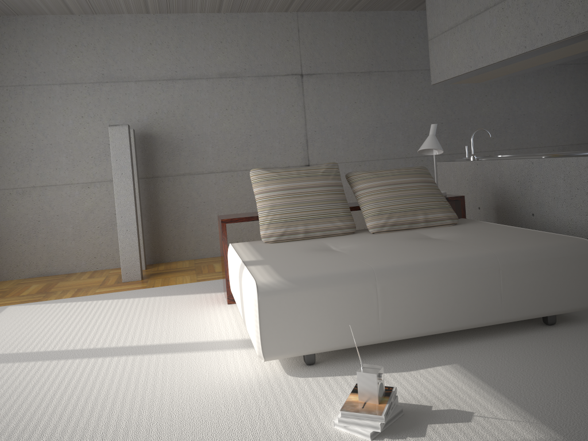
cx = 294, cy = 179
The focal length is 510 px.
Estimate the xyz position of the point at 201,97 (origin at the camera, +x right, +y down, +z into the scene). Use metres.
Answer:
(-1.18, -1.05, 6.53)

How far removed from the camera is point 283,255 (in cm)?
343

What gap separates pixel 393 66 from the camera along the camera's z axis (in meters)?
7.08

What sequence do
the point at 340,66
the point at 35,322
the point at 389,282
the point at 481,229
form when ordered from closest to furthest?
1. the point at 389,282
2. the point at 481,229
3. the point at 35,322
4. the point at 340,66

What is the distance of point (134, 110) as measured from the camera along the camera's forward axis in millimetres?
6351

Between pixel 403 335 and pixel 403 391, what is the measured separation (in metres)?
0.46

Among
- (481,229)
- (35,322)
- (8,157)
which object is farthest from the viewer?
(8,157)

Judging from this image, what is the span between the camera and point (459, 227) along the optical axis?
13.5 ft

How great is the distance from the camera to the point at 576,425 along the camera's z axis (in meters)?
2.04

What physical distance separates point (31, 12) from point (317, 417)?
5.76m

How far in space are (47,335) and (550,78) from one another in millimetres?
7369

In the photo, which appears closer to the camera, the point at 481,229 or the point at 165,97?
the point at 481,229

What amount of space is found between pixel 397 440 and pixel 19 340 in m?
2.95

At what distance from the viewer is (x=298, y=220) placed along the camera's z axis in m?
4.03

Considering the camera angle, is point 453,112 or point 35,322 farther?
point 453,112

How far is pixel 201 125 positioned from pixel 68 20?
79.3 inches

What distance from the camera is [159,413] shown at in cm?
241

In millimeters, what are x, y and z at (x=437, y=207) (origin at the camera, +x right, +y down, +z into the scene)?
(1192, 225, 4208)

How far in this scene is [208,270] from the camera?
18.8ft

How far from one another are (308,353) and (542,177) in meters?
2.86

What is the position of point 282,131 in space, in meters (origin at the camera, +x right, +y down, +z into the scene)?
(-0.15, -0.65, 6.76)

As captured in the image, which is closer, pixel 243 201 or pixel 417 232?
pixel 417 232

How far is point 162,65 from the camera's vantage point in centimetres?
641
